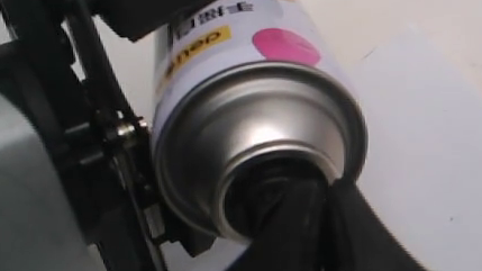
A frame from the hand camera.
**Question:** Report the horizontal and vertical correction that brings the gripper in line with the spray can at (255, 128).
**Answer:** left: 1.6 cm; up: 1.8 cm

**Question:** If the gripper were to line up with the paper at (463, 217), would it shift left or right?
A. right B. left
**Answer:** A.

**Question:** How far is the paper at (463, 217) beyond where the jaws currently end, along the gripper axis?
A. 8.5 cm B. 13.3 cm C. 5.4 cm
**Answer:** B.

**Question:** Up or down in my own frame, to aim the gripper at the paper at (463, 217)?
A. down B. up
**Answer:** A.

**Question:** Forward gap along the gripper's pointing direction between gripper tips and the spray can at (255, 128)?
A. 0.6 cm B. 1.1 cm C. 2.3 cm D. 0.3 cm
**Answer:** C.

